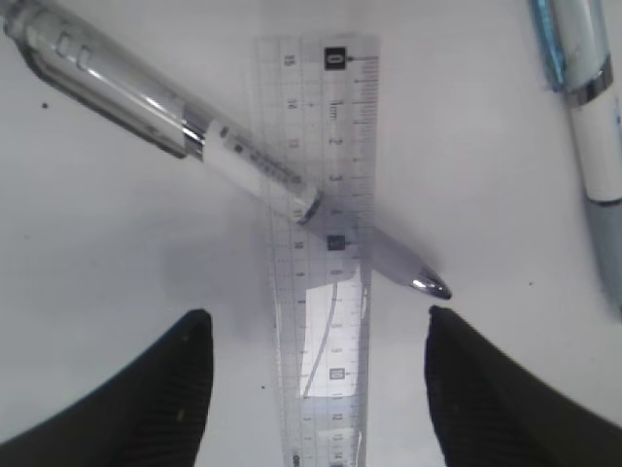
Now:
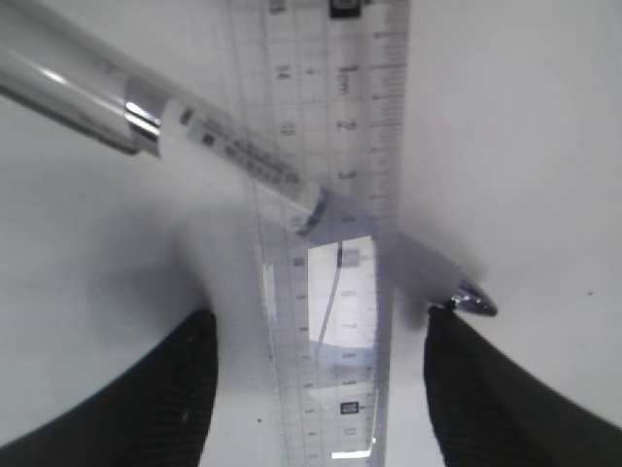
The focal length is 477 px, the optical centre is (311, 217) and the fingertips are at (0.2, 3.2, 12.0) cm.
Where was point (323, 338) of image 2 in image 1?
[316, 311]
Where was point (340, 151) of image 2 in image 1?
[331, 160]
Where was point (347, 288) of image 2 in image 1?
[335, 267]
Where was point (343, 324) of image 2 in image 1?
[332, 298]
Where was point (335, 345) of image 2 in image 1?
[326, 315]
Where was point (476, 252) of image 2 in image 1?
[435, 246]
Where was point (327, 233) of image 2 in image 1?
[320, 222]
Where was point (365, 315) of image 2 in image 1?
[350, 291]
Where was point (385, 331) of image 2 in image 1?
[365, 304]
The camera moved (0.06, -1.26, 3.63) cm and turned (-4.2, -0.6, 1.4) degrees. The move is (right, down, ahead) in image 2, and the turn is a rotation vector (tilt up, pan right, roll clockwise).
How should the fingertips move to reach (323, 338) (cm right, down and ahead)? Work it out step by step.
Same point in image 1: (316, 311)
Lens distortion: small
Without the rotation = (316, 311) rotated by (4.2, 0.6, -1.4) degrees = (323, 275)
Parallax in y = 275 - 338 = -63 px
Pixels from centre = 275 - 217 = 58 px
Depth = (focal length * move down - pixels from centre * move ahead) / parallax = (477 * (-1.26) - 58 * 3.63) / (-63) = (-601.02 - 210.54) / (-63) = -811.56 / (-63) = 12.9 cm
Right of the camera = (x - centre x) * depth / focal length = (323 - 311) * 12.9 / 477 = 0.3 cm
Down from the camera = (y - centre y) * depth / focal length = (338 - 217) * 12.9 / 477 = 3.3 cm
From the fingertips = (right, down, depth) - fingertips = (0.3, 3.3, 12.9) - (0.2, 3.2, 12.0) = (0.1, 0.1, 0.9) cm
Is that point where the fingertips would close? maybe
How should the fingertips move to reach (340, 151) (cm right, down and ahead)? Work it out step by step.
Same point in image 1: (331, 160)
Lens distortion: small
Without the rotation = (331, 160) rotated by (4.2, 0.6, -1.4) degrees = (334, 124)
Parallax in y = 124 - 151 = -27 px
Pixels from centre = 124 - 217 = -93 px
Depth = (focal length * move down - pixels from centre * move ahead) / parallax = (477 * (-1.26) - (-93) * 3.63) / (-27) = (-601.02 - (-337.59)) / (-27) = -263.43 / (-27) = 9.8 cm
Right of the camera = (x - centre x) * depth / focal length = (340 - 311) * 9.8 / 477 = 0.6 cm
Down from the camera = (y - centre y) * depth / focal length = (151 - 217) * 9.8 / 477 = -1.4 cm
From the fingertips = (right, down, depth) - fingertips = (0.6, -1.4, 9.8) - (0.2, 3.2, 12.0) = (0.4, -4.6, -2.2) cm
Is that point where the fingertips would close? no
